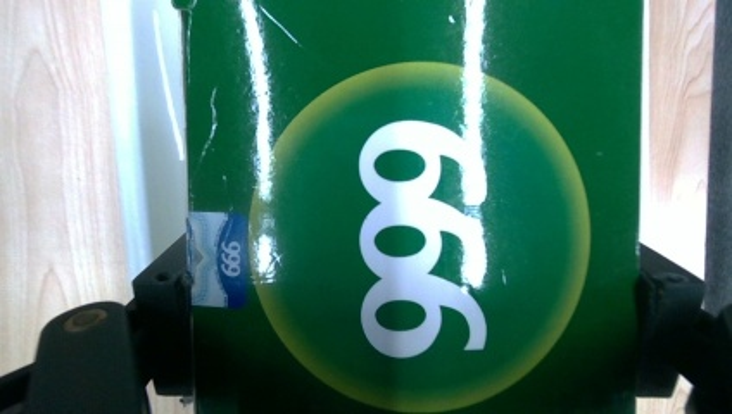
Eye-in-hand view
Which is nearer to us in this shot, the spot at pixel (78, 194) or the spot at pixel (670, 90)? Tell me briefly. the spot at pixel (78, 194)
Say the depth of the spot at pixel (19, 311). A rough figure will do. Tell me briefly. 220 mm or so.
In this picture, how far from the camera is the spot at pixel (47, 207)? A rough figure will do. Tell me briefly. Estimated at 220 mm.
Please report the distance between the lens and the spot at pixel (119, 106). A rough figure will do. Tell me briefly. Around 223 mm.
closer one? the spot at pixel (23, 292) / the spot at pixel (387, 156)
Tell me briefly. the spot at pixel (387, 156)
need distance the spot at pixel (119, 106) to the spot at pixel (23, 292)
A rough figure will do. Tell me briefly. Best guess: 124 mm.
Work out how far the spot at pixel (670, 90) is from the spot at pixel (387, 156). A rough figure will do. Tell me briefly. Roughly 342 mm.
